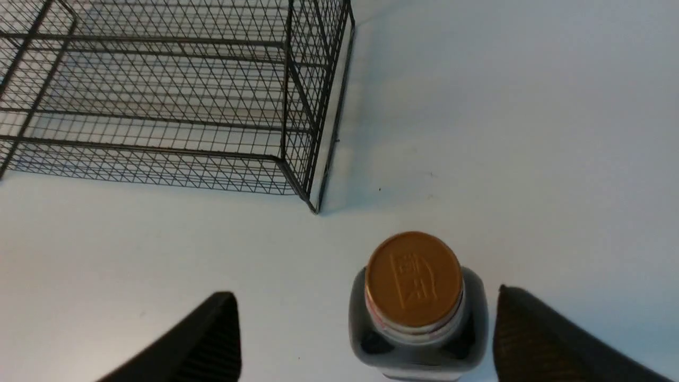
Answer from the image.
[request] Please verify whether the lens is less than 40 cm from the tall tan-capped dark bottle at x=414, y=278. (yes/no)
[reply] yes
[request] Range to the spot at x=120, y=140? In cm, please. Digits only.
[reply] 54.5
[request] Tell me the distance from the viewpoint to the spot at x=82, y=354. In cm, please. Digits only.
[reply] 44.8
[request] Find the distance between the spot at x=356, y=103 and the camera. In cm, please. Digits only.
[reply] 51.4
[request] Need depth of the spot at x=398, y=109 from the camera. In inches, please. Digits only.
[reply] 19.8
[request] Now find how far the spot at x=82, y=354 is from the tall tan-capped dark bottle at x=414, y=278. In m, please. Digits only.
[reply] 0.395
